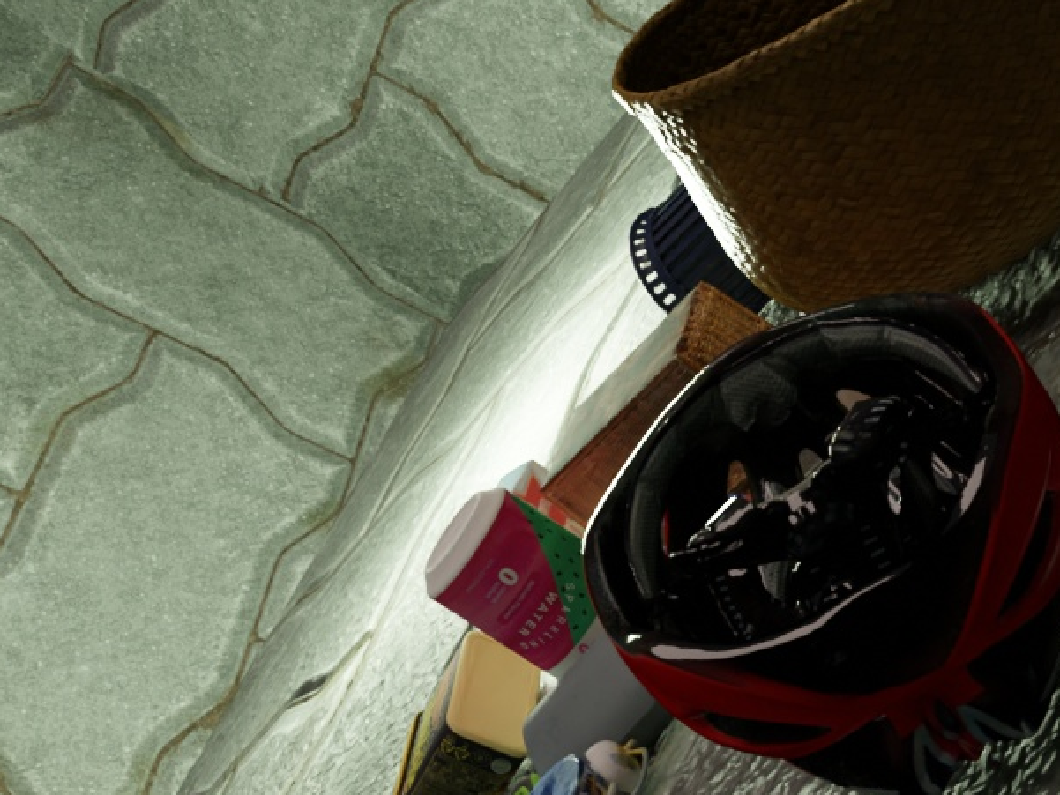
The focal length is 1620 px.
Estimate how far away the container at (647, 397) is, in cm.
119.0
